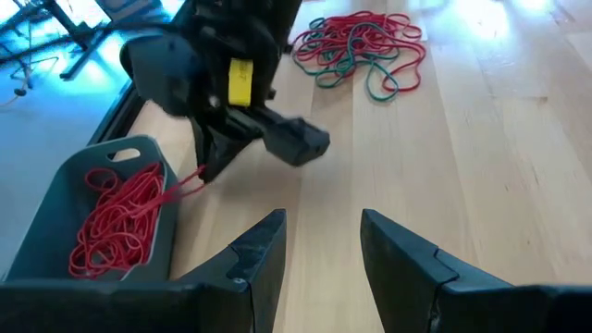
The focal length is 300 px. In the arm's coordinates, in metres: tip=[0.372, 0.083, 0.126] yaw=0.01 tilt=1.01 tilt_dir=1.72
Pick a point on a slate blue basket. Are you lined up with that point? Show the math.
Slate blue basket: pixel (68, 203)
Going straight down, the gripper lands at: (354, 308)
Gap right in the picture ~ -0.255 m
Gap up in the picture ~ 0.093 m
Picture right, in the arm's axes = (cos(yaw), sin(yaw)) = (cos(0.01), sin(0.01)) = (1.000, 0.010)
Picture up, in the arm's axes = (-sin(yaw), cos(yaw)) = (-0.010, 1.000)
Move = gap right * picture right + gap up * picture up = -0.255 * (1.000, 0.010) + 0.093 * (-0.010, 1.000) = (-0.256, 0.090) m
New position = tip + move = (0.372, 0.083) + (-0.256, 0.090) = (0.116, 0.173) m
Distance to move = sqrt((-0.256)**2 + 0.090**2) = 0.271 m
Lined up (within 0.02 m)? 0.271 >= 0.02, so no
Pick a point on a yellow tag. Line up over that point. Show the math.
Yellow tag: pixel (241, 66)
Going straight down, the gripper lands at: (354, 308)
Gap right in the picture ~ -0.054 m
Gap up in the picture ~ 0.131 m
Picture right, in the arm's axes = (cos(yaw), sin(yaw)) = (cos(0.01), sin(0.01)) = (1.000, 0.010)
Picture up, in the arm's axes = (-sin(yaw), cos(yaw)) = (-0.010, 1.000)
Move = gap right * picture right + gap up * picture up = -0.054 * (1.000, 0.010) + 0.131 * (-0.010, 1.000) = (-0.055, 0.130) m
New position = tip + move = (0.372, 0.083) + (-0.055, 0.130) = (0.317, 0.213) m
Distance to move = sqrt((-0.055)**2 + 0.130**2) = 0.141 m
Lined up to begin with (within 0.02 m)? 0.141 >= 0.02, so no
